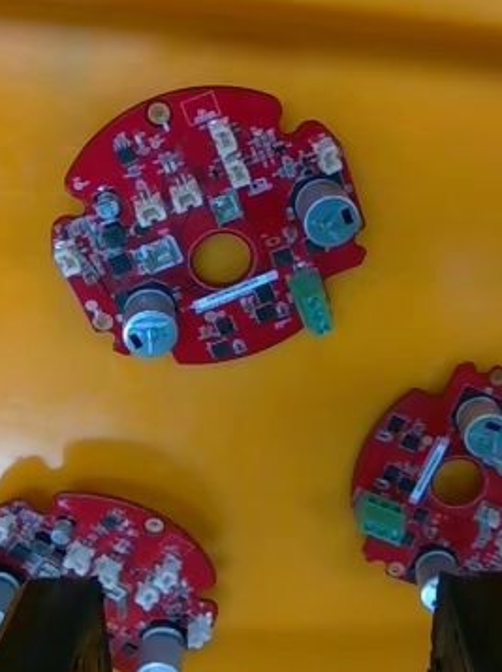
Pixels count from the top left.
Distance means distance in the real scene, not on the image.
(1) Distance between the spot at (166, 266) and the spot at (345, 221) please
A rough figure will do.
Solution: I'd say 6 cm.
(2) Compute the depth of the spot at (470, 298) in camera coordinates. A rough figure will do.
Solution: 25 cm or so.
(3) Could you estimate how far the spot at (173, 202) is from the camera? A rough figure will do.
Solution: 21 cm.
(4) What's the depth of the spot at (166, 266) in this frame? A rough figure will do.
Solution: It's roughly 22 cm from the lens.
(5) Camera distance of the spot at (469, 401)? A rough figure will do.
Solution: Somewhere near 26 cm.
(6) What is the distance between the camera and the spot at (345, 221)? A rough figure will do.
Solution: The spot at (345, 221) sits about 21 cm away.
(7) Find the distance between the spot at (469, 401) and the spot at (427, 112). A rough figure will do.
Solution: Roughly 10 cm in a straight line.
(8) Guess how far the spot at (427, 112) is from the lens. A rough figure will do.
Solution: About 22 cm from the camera.
